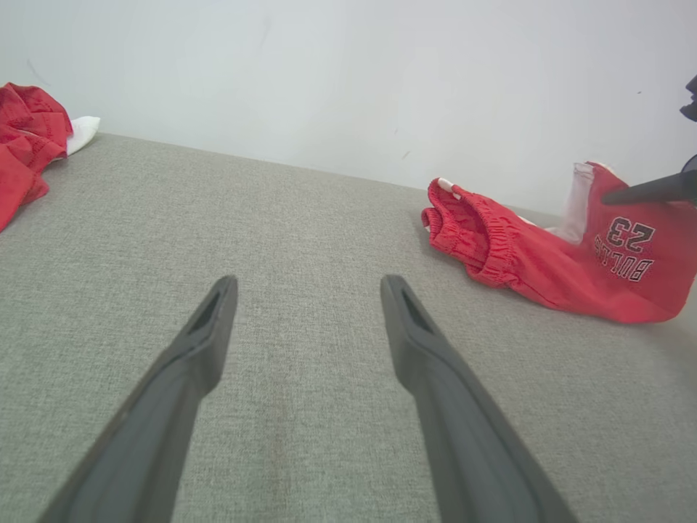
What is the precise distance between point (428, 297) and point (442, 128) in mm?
448

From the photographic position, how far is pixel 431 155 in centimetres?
66.1

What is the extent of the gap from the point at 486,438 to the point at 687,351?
410 millimetres

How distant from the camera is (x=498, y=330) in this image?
280 millimetres

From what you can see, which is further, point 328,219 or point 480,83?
point 480,83

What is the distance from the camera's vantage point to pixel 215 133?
560 mm

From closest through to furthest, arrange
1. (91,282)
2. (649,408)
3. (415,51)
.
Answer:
(91,282)
(649,408)
(415,51)

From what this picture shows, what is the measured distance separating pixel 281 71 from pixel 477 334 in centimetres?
47.3

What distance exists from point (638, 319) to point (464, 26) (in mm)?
466

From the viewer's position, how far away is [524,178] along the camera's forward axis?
72.7cm

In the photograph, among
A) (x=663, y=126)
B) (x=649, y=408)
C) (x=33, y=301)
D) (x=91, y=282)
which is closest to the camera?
(x=33, y=301)

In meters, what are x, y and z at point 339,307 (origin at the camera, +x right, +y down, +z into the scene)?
(-0.006, 0.032, 0.245)

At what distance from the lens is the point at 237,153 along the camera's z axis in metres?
0.585

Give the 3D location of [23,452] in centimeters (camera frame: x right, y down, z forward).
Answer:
(-14.0, 8.3, 12.9)

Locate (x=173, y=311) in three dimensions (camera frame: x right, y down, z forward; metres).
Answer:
(-0.105, 0.030, 0.202)

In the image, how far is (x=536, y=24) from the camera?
573 millimetres

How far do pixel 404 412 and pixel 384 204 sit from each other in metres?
0.260

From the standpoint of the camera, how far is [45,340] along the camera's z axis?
0.166 m

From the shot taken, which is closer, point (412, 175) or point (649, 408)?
point (649, 408)

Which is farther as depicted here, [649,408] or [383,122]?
[383,122]

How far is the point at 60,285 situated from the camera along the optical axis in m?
0.192

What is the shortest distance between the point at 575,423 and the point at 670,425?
0.091 metres

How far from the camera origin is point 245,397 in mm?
178
